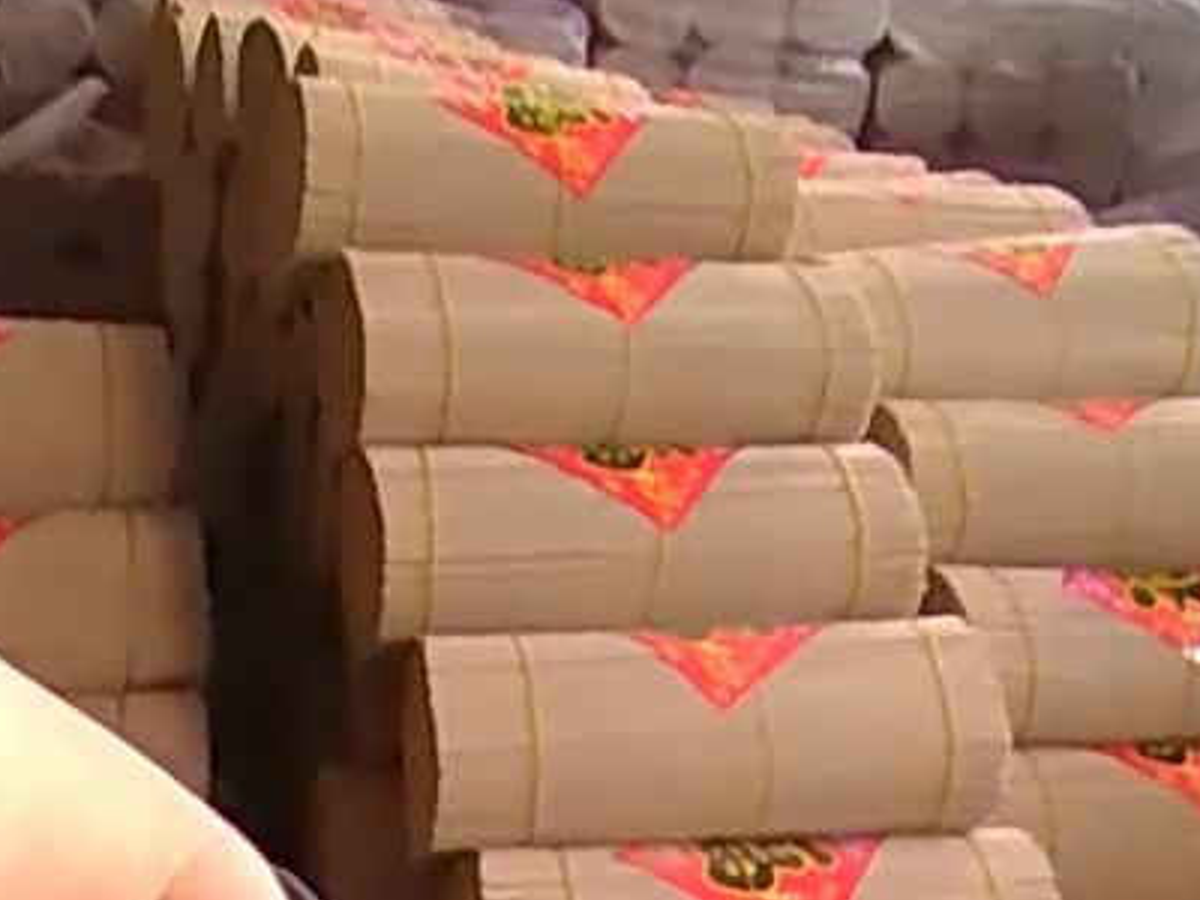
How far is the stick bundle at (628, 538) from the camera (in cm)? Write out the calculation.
Edges: (338, 549), (925, 520)
Real span ≈ 33.2 cm
Apparent span = √((925 - 338)² + (549 - 520)²) = 588 px
Focal length ≈ 1700 px
Depth = focal length × real span / apparent span = 1700 × 33.2 / 588 = 96.0 cm
